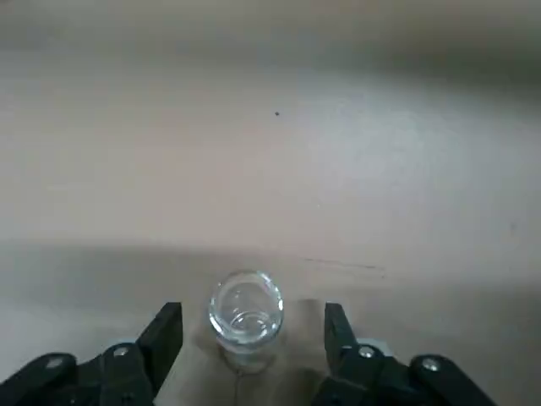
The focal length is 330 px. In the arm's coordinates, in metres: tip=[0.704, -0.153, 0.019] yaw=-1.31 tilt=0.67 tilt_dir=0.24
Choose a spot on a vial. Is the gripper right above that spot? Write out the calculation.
Vial: pixel (247, 314)
Spot straight below the gripper: (254, 314)
Gap right in the picture ≈ 0.000 m
Gap up in the picture ≈ -0.010 m
Picture right, in the arm's axes = (cos(yaw), sin(yaw)) = (cos(-1.31), sin(-1.31)) = (0.258, -0.966)
Picture up, in the arm's axes = (-sin(yaw), cos(yaw)) = (0.966, 0.258)
Move = gap right × picture right + gap up × picture up = 0.000 × (0.258, -0.966) + (-0.010) × (0.966, 0.258) = (-0.010, -0.003) m
Goal = tip + move = (0.704, -0.153) + (-0.010, -0.003) = (0.694, -0.156) m
Length of the move = √((-0.010)² + (-0.003)²) = 0.010 m
Lined up (within 0.02 m)? 0.010 < 0.02, so yes
